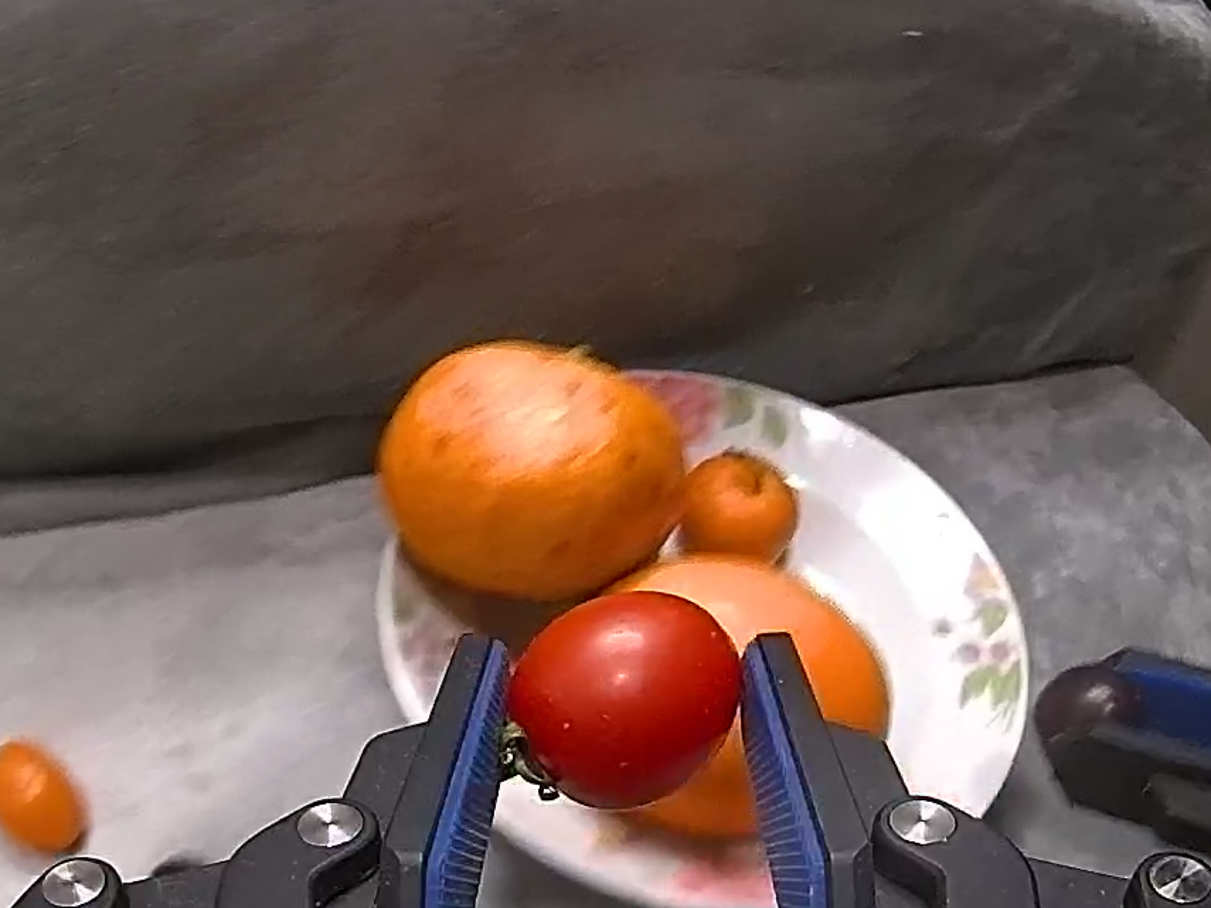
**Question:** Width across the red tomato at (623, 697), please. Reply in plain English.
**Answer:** I'd put it at 32 millimeters.

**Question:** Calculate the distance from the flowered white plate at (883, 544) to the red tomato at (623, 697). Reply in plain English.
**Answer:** Just about 182 millimeters.

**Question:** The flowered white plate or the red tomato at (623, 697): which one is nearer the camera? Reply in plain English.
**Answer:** The red tomato, by the look of it.

